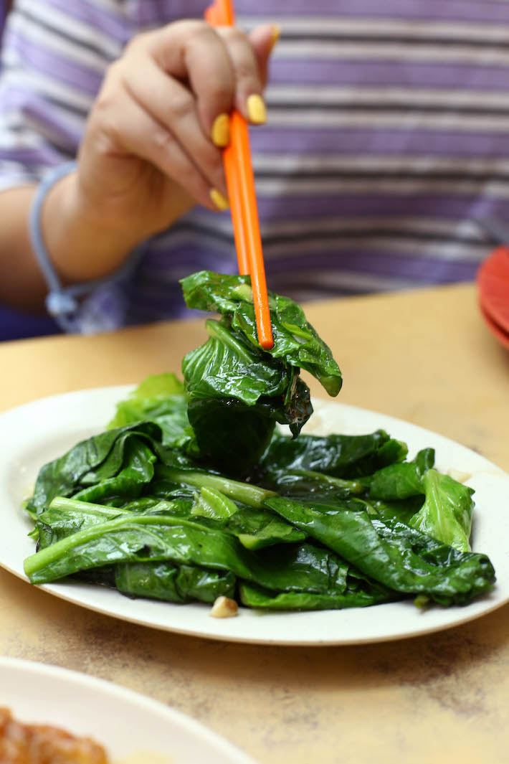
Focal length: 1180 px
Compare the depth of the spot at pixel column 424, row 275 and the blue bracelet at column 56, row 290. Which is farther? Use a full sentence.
Checking the spot at pixel column 424, row 275 against the blue bracelet at column 56, row 290, the farther from the camera turns out to be the spot at pixel column 424, row 275.
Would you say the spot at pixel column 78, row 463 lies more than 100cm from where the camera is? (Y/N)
N
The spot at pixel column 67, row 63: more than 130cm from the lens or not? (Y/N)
N
